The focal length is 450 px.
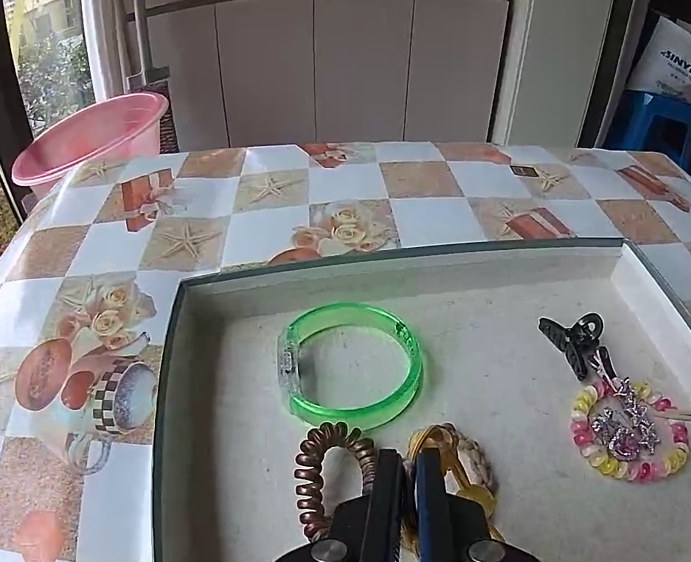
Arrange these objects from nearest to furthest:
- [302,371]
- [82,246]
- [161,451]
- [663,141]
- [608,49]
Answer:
[161,451] < [302,371] < [82,246] < [608,49] < [663,141]

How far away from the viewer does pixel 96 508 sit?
17.6 centimetres

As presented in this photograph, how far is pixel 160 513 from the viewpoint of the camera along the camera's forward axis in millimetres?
148

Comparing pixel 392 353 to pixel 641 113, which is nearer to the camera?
pixel 392 353

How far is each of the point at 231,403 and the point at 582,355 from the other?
0.618 feet

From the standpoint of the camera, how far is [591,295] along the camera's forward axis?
0.274 metres

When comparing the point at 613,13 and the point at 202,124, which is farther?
the point at 202,124

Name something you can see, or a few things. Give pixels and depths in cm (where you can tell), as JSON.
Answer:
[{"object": "yellow hair tie", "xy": [458, 476]}, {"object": "green bangle", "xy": [355, 365]}, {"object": "brown spiral hair tie", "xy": [318, 476]}, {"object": "pink basin", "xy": [89, 140], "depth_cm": 99.4}, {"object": "checkered starfish-print cloth", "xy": [332, 188], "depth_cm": 37.8}, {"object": "shallow white tray", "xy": [620, 262], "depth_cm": 27.6}]

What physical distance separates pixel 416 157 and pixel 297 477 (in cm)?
32.6

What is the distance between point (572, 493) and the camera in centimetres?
17.3

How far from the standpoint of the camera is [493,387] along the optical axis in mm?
220

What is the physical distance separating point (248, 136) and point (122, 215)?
1.175m

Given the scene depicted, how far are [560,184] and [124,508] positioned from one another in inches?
16.64

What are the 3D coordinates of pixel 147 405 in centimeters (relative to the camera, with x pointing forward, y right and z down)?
(22.5, -11.0, 6.3)

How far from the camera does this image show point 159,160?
0.430 m

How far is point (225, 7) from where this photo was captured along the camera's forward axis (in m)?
1.126

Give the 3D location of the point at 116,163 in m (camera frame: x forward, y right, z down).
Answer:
(0.429, -0.244, -0.130)

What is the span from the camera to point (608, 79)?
3.833 ft
